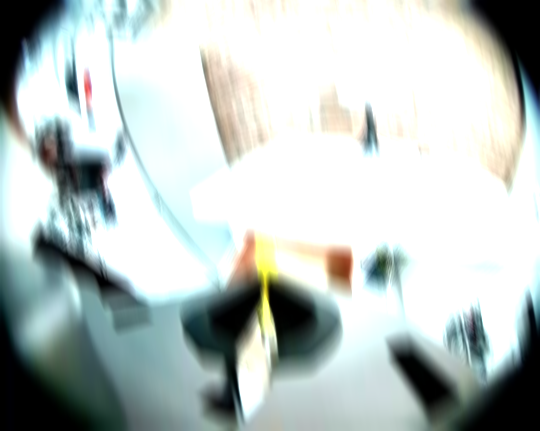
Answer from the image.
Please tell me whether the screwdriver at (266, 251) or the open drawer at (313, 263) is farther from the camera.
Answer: The open drawer.
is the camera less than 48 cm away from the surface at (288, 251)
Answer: Yes.
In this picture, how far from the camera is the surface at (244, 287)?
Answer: 8.3 cm.
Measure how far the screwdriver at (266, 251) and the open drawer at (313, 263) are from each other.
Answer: 28.2 cm.
